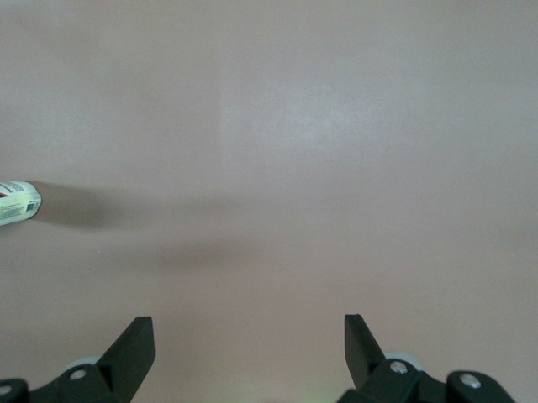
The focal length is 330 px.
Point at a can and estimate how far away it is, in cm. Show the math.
Location: (18, 202)
Opposite edges: (21, 181), (21, 221)
Apparent size = 221 − 181 = 40 px
True size ≈ 7.0 cm
Depth = focal length × true size / apparent size = 330 × 7.0 / 40 = 57.8 cm
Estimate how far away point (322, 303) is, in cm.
65.6
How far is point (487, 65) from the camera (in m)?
0.59
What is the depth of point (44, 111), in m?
0.58
